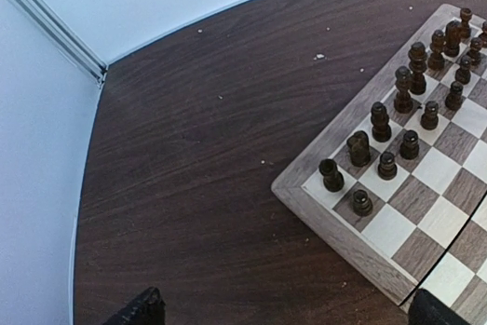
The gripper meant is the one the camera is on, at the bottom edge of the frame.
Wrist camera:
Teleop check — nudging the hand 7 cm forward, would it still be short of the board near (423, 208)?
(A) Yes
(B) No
(A)
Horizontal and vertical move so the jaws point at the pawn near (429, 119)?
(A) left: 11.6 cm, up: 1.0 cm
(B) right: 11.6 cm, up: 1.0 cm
(B)
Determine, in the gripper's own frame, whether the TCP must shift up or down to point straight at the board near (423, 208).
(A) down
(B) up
(A)
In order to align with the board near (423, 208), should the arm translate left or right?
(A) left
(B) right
(B)
